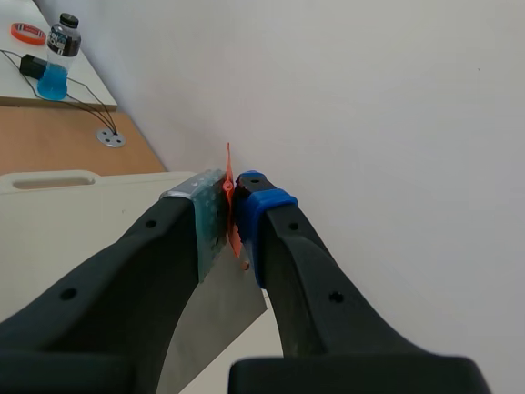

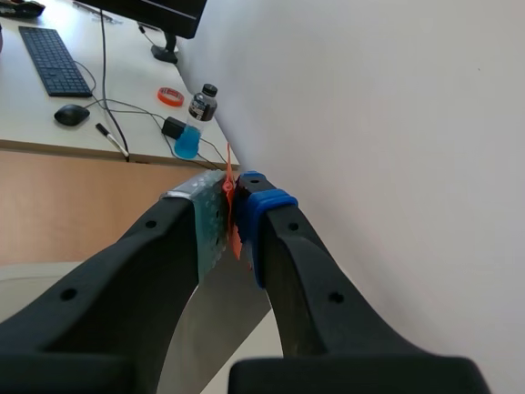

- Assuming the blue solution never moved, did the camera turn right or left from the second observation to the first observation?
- Right.
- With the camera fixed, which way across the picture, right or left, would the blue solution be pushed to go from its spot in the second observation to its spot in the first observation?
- Left.
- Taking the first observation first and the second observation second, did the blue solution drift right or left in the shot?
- Right.
